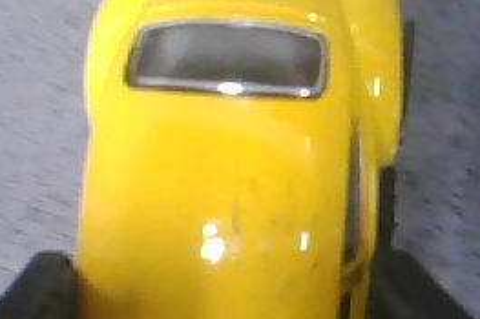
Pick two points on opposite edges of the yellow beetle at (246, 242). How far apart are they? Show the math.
Physical span ≈ 3.5 cm
Endpoints: (81, 233), (373, 249)
Span in pixels = √((373 − 81)² + (249 − 233)²) = 292 px
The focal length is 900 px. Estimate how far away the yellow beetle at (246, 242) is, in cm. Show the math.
Depth = focal length × physical span / span in pixels = 900 × 3.5 / 292 = 10.8 cm
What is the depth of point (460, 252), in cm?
20.3
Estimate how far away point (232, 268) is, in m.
0.10
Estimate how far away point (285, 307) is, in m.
0.10
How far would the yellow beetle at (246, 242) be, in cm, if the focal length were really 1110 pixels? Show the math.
Depth = focal length × physical span / span in pixels = 1110 × 3.5 / 292 = 13.3 cm
